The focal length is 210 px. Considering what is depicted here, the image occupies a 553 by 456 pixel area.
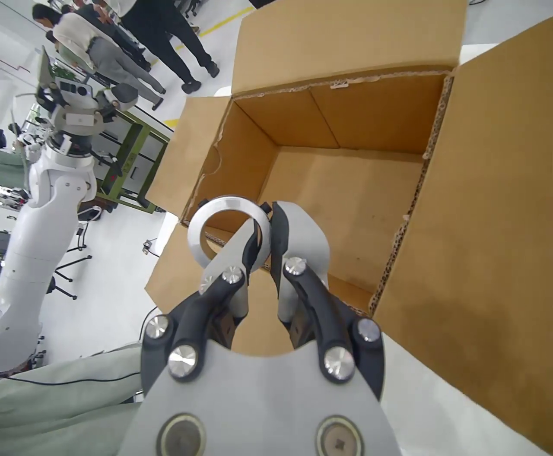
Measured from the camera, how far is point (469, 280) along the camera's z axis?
111mm

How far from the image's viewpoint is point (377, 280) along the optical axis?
29.3cm

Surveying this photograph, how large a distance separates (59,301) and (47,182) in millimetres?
3586

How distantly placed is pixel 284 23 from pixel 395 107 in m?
0.189

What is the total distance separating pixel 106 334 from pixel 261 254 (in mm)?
2474

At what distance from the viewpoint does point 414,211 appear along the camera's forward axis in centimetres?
15.7

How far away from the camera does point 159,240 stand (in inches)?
25.88

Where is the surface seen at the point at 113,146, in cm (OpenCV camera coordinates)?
(-121.7, -58.1, 155.8)

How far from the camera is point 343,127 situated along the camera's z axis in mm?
308

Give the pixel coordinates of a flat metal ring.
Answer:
(195, 237)

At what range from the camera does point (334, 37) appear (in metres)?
0.221

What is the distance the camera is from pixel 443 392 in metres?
0.229

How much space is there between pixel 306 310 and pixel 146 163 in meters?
2.163

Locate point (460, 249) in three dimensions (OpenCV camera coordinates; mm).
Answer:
(119, 18, 121)

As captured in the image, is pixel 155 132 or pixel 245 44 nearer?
pixel 245 44

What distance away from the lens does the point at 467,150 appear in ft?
0.435

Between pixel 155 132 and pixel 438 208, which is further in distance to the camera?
pixel 155 132

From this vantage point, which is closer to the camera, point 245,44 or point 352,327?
point 352,327
